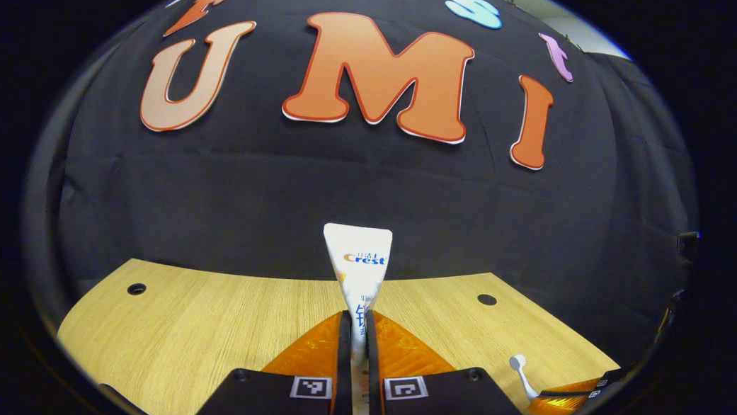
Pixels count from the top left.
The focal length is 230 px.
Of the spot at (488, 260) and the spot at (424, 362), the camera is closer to the spot at (424, 362).
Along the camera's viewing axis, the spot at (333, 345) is 3.6 inches out.
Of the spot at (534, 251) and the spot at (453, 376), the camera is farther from the spot at (534, 251).
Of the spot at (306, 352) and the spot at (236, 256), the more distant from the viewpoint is the spot at (236, 256).
